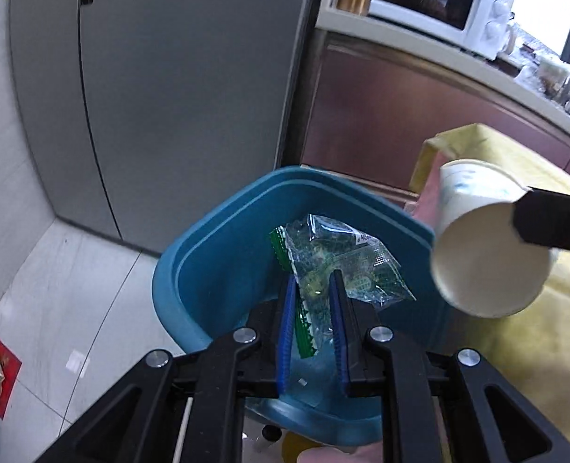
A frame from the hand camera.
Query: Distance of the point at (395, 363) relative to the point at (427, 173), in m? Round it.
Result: 0.46
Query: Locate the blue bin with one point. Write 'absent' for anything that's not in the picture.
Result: (215, 259)
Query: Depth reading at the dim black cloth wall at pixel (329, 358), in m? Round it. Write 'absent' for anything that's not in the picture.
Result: absent
